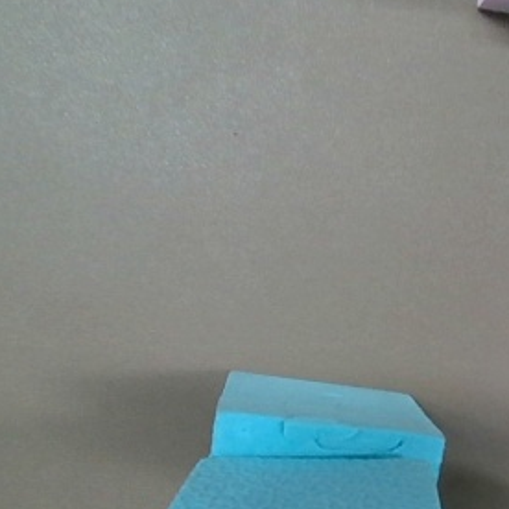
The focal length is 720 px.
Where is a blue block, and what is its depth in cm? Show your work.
Pixel: (266, 414)
Edges: (218, 412), (435, 426)
Span in the image = sqrt((435 - 218)^2 + (426 - 412)^2) = 217 px
Actual span ≈ 6.0 cm
Distance from the camera = focal length * actual span / span in the image = 720 * 6.0 / 217 = 19.9 cm
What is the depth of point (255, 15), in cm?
22.4
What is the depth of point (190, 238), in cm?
23.3
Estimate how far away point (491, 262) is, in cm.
24.3
